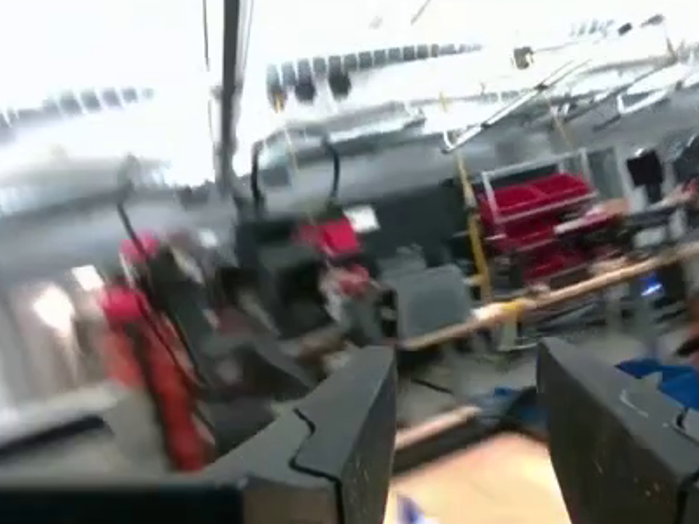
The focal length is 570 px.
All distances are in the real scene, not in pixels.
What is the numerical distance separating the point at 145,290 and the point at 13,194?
4.237 meters

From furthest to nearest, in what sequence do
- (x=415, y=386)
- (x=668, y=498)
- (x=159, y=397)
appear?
(x=415, y=386) > (x=159, y=397) > (x=668, y=498)

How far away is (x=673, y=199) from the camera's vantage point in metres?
4.800

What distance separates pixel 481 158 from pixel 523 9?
1.261 meters

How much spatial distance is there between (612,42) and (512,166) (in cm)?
145.9

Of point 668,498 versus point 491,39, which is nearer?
point 668,498

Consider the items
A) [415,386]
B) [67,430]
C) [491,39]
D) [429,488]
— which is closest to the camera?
[429,488]

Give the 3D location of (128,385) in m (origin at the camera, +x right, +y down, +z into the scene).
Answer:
(-1.009, 0.570, 2.727)

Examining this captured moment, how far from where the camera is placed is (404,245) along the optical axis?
15.815 ft

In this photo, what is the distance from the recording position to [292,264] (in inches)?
20.29

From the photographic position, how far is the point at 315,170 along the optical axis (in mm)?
4861

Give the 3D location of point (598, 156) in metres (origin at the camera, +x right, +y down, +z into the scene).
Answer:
(2.286, -0.971, 4.938)

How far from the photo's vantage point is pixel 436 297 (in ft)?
8.217

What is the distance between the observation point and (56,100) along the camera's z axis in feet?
13.857

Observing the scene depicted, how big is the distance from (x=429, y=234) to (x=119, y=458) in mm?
2950

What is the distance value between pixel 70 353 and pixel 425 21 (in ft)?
12.112

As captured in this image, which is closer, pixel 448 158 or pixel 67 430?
pixel 67 430

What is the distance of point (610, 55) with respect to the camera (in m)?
4.887

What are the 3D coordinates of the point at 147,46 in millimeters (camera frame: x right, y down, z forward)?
(-1389, -1504, 4094)

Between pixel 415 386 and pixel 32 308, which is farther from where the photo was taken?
pixel 32 308

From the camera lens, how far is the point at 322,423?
7.1 centimetres

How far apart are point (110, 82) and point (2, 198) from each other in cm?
117.6

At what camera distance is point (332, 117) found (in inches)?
190.95
